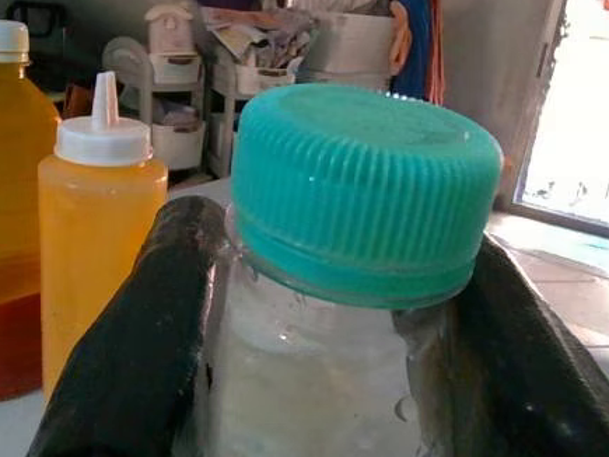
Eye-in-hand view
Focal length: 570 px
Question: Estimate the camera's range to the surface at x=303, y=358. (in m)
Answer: 0.072 meters.

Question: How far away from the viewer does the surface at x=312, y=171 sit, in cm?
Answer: 6.0 centimeters.

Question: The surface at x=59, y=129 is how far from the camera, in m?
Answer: 0.221 meters.

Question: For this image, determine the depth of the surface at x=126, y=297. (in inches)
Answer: 2.6 inches.

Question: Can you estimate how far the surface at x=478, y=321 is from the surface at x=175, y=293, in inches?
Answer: 1.4 inches.

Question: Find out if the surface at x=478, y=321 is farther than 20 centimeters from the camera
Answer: No.

